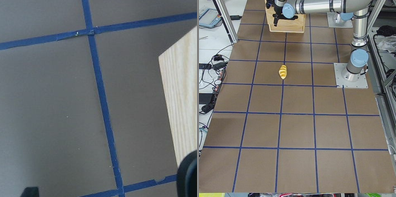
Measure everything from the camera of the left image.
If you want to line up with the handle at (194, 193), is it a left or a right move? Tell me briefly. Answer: Relative to the gripper, the handle at (194, 193) is on the right.
